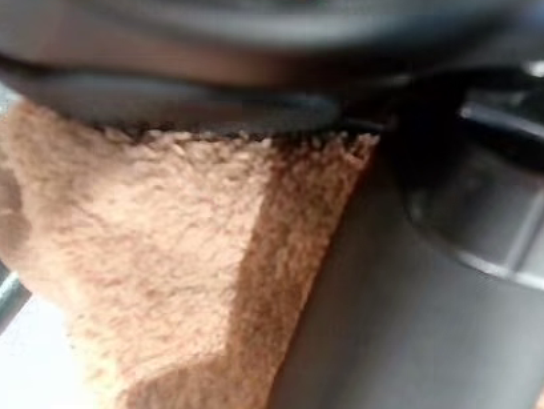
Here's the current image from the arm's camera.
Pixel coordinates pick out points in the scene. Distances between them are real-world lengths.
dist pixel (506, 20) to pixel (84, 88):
6 centimetres
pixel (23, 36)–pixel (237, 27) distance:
3 centimetres
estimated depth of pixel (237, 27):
5 centimetres
